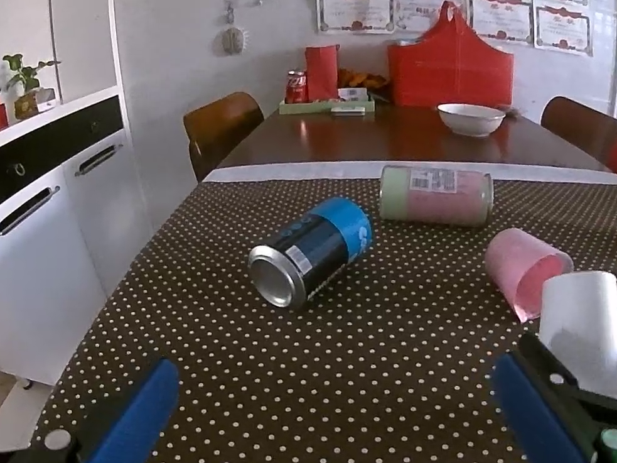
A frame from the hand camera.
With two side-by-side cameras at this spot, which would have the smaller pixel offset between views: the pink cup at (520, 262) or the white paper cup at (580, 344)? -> The pink cup
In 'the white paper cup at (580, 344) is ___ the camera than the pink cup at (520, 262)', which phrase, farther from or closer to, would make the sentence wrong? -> Farther from
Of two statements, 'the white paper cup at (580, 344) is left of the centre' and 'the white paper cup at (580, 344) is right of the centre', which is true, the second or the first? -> The second
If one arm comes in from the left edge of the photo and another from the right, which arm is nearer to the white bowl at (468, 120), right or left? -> Right
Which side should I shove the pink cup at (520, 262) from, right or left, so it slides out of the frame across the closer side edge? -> Left
